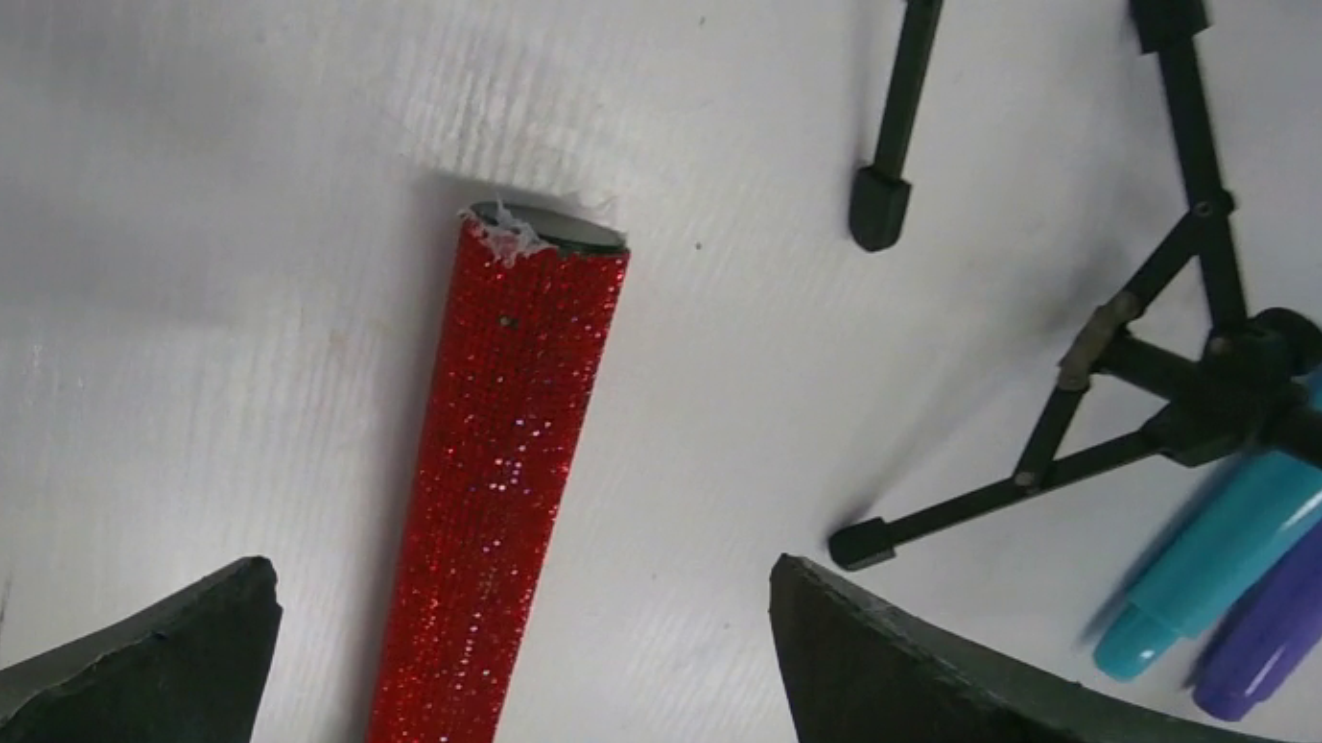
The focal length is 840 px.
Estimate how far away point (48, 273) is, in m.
0.172
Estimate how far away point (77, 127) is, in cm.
16.2
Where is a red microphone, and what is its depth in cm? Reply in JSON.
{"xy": [540, 269], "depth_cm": 17.3}
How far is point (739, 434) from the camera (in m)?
0.262
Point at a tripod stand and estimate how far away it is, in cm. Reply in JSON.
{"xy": [1234, 398], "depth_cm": 23.7}
